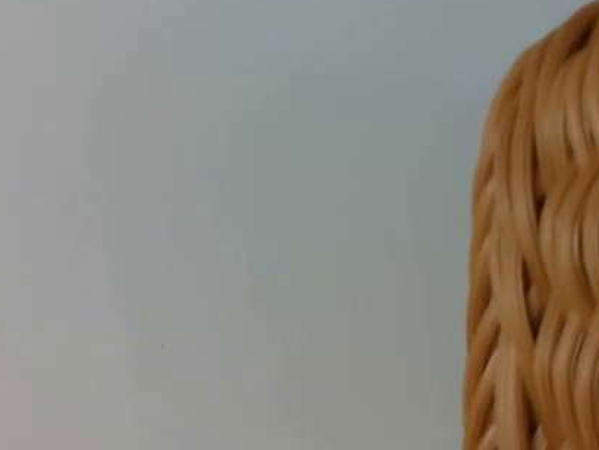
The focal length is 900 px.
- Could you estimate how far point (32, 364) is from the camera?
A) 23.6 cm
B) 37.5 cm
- A) 23.6 cm
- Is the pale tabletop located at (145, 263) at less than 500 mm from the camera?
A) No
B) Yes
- B) Yes
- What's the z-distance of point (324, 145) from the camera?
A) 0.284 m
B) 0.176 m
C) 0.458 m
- A) 0.284 m
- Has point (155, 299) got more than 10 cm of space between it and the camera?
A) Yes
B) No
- A) Yes
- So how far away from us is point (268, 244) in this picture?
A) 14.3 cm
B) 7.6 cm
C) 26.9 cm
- C) 26.9 cm
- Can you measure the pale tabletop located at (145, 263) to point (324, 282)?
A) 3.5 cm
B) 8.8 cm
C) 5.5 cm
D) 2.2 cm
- C) 5.5 cm
